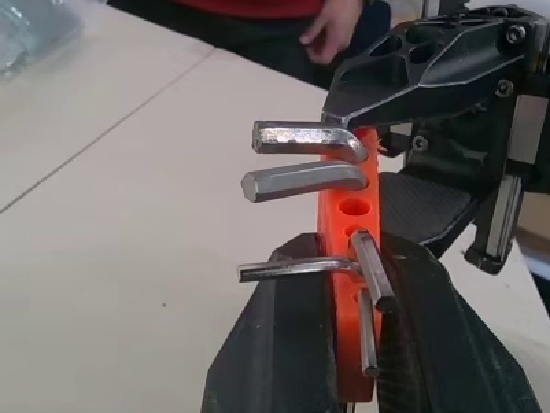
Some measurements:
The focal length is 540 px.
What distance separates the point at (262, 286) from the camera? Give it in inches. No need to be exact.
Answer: 3 inches
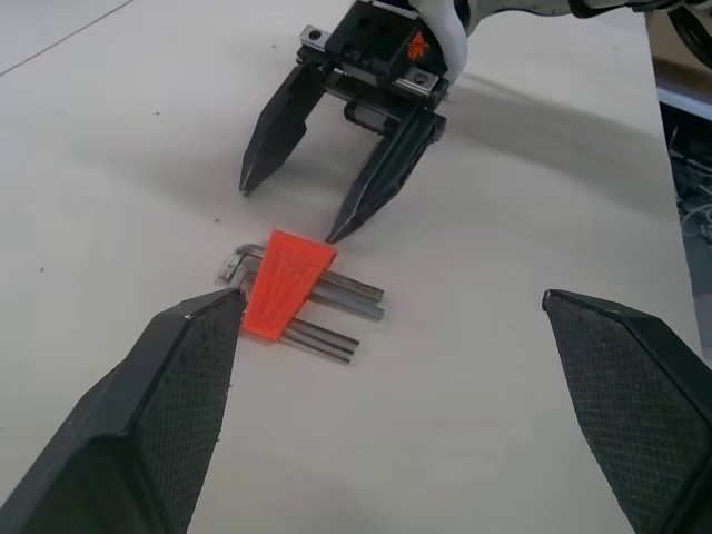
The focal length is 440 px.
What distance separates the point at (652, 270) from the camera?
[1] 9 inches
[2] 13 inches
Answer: [1] 9 inches
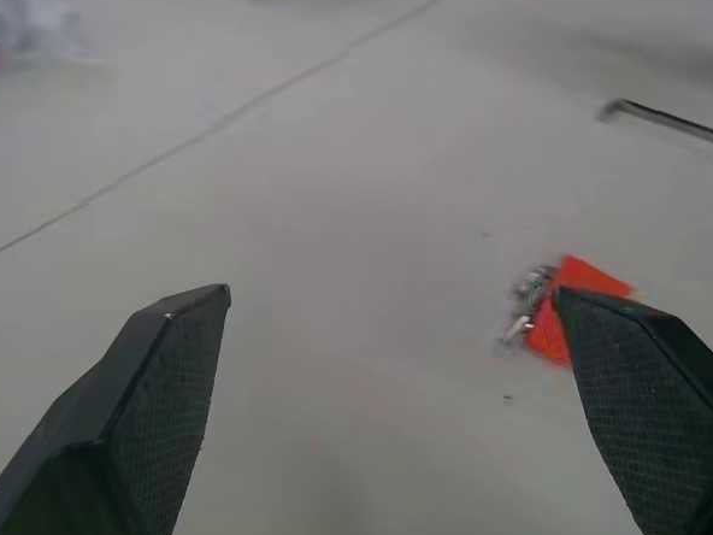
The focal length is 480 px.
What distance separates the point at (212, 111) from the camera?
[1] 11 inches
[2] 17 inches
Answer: [1] 11 inches
